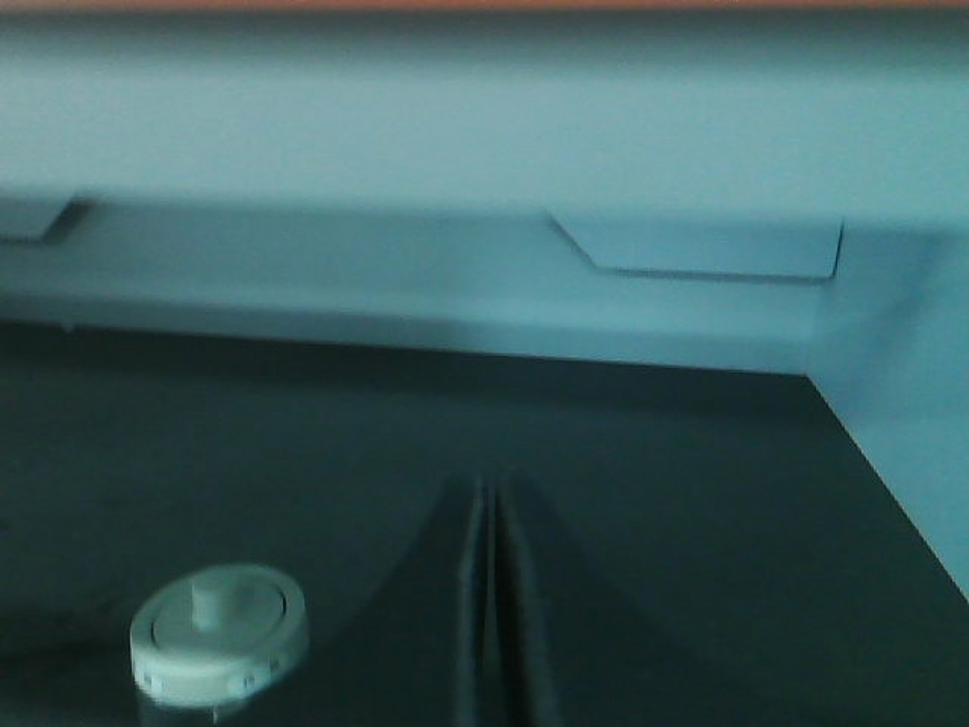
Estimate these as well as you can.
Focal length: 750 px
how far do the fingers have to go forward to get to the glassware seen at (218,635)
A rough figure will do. 17 centimetres
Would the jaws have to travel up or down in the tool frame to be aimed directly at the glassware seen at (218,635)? down
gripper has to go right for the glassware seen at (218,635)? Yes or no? no
